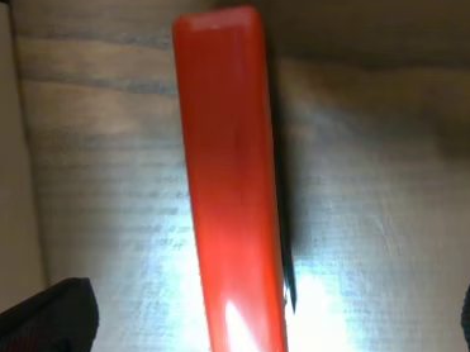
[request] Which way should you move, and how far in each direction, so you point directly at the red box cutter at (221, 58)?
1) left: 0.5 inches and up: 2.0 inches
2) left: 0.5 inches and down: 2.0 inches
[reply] 1
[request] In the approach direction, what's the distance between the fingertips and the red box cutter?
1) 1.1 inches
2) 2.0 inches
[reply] 1
